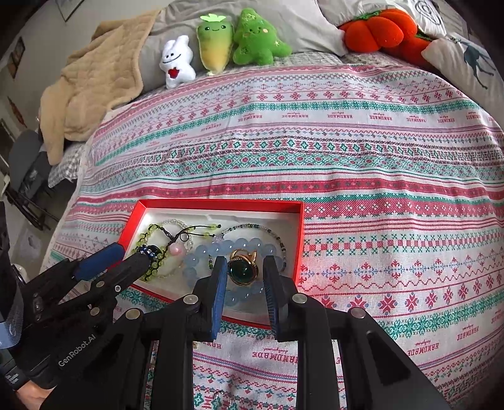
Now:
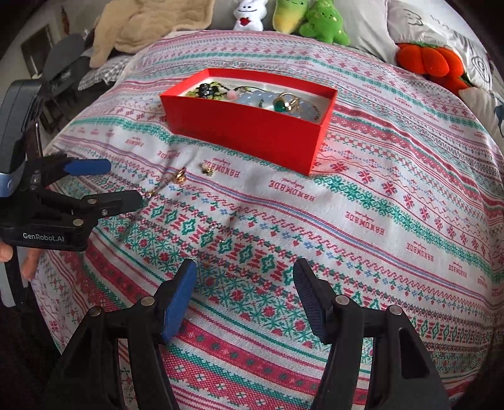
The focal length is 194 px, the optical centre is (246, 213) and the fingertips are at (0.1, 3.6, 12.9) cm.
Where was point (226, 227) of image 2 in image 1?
[228, 393]
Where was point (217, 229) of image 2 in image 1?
[221, 395]
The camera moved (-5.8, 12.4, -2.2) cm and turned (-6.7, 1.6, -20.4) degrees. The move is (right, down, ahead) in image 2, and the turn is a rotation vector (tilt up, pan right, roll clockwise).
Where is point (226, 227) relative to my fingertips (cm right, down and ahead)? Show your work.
Match in image 1: (228, 393)
Lens distortion: too large to triangulate
Depth ≈ 15.5 cm
Right of the camera = (x - centre x) · depth / focal length = (226 - 246) · 15.5 / 194 = -1.6 cm
Down from the camera = (y - centre y) · depth / focal length = (227 - 213) · 15.5 / 194 = 1.1 cm
Offset = (right, down, depth) - fingertips = (-1.6, 1.1, 15.5) - (0.1, 3.6, 12.9) = (-1.7, -2.5, 2.6) cm
Would closing now pinch that exact spot? no
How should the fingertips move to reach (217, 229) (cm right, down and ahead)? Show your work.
Match in image 1: (221, 395)
Lens distortion: too large to triangulate
Depth ≈ 15.5 cm
Right of the camera = (x - centre x) · depth / focal length = (217 - 246) · 15.5 / 194 = -2.3 cm
Down from the camera = (y - centre y) · depth / focal length = (229 - 213) · 15.5 / 194 = 1.3 cm
Offset = (right, down, depth) - fingertips = (-2.3, 1.3, 15.5) - (0.1, 3.6, 12.9) = (-2.4, -2.3, 2.6) cm
Would closing now pinch that exact spot? no
